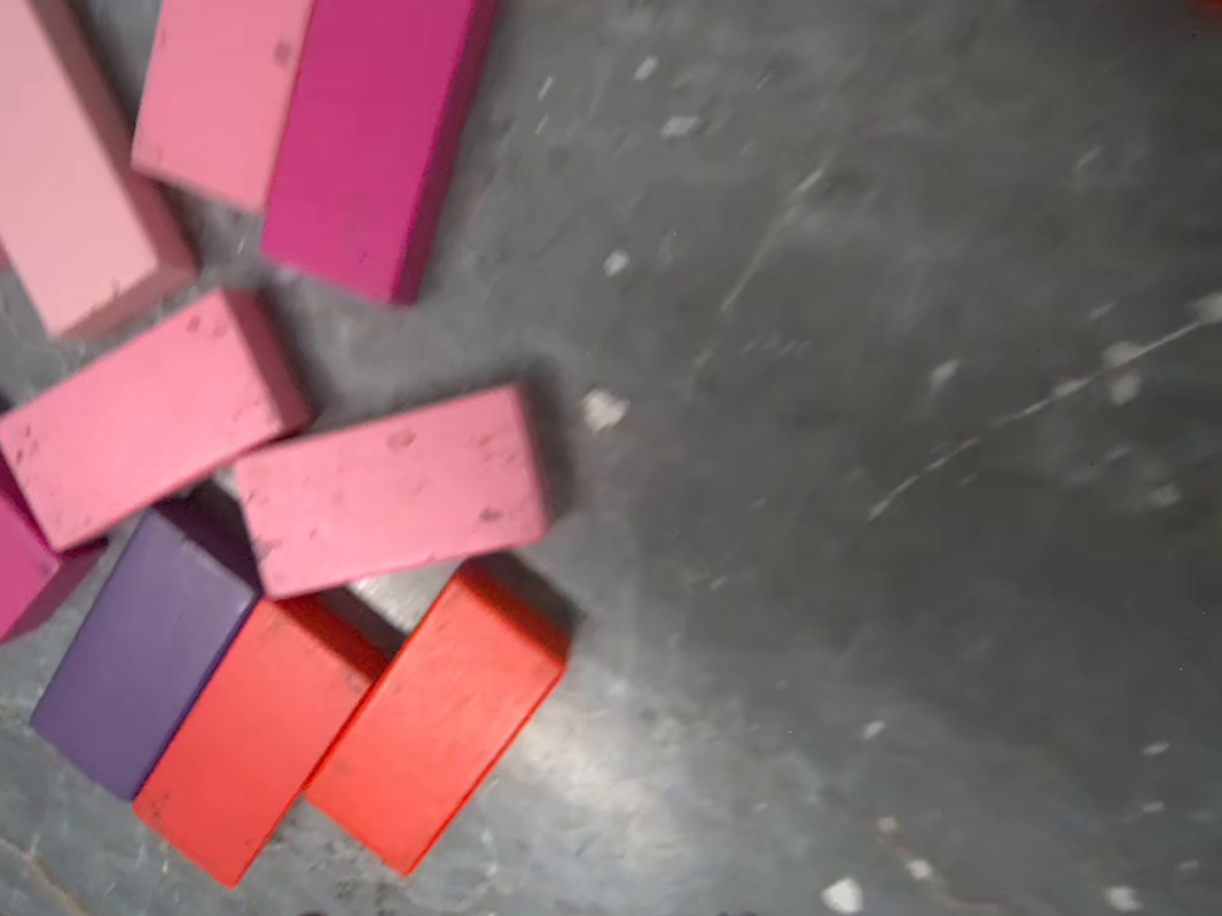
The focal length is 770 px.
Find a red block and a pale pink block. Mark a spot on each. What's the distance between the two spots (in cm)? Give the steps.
Red block: at (295, 674), depth ~ 16.3 cm
Pale pink block: at (417, 488), depth ~ 15.2 cm
Difference across the image ~ 4.5 cm
Depth difference = 16.3 - 15.2 = 1.1 cm
Distance = sqrt(difference across the image**2 + depth difference**2) = sqrt(4.5**2 + 1.1**2) = 4.6 cm
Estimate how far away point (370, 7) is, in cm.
14.0
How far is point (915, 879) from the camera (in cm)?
16.7
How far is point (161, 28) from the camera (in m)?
0.145
